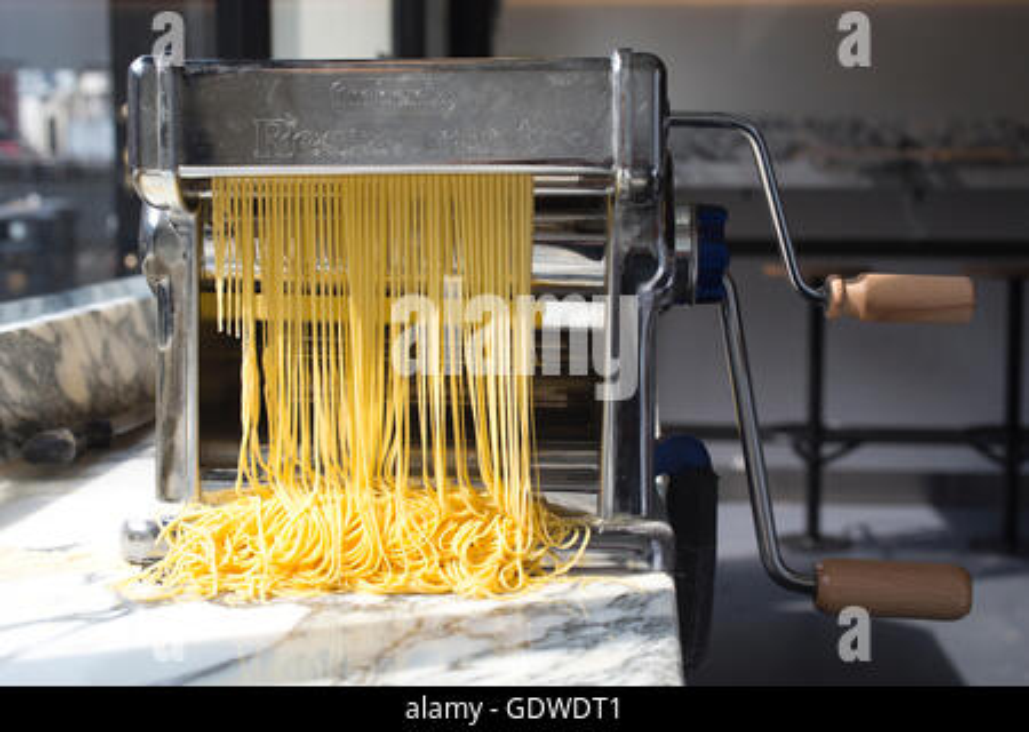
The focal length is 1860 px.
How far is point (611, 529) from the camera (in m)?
1.085
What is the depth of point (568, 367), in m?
1.117
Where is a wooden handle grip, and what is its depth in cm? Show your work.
Position in the image: (895, 589)
Edges: (819, 582), (970, 593)
Apparent span = √((970 − 819)² + (593 − 582)²) = 151 px
Actual span ≈ 8.7 cm
Distance from the camera = focal length × actual span / apparent span = 1860 × 8.7 / 151 = 107.2 cm
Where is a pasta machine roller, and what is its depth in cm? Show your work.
Position in the image: (577, 264)
Edges: (131, 106), (968, 579)
Apparent span = √((968 − 131)² + (579 − 106)²) = 961 px
Actual span ≈ 55.2 cm
Distance from the camera = focal length × actual span / apparent span = 1860 × 55.2 / 961 = 106.8 cm
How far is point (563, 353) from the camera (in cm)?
111.7
